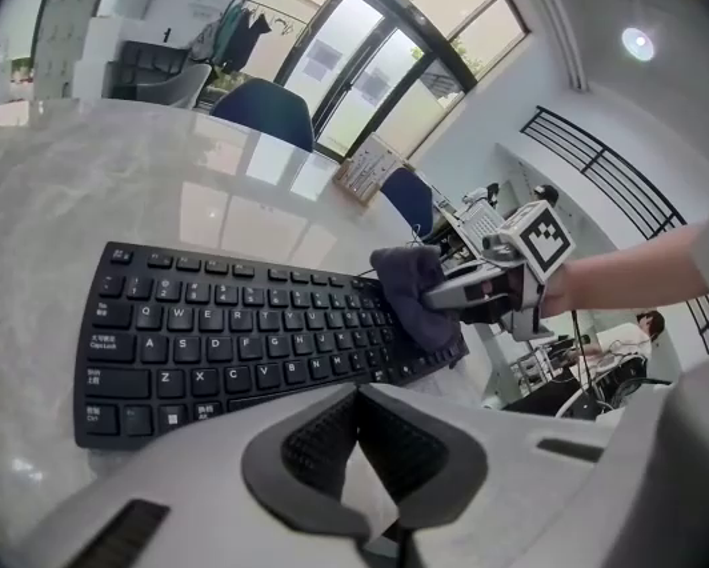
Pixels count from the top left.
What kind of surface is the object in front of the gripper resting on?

A shiny, pale tabletop

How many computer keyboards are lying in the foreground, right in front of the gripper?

There is one keyboard.

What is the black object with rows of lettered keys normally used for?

Typing on a computer

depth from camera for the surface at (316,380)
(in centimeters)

13.5

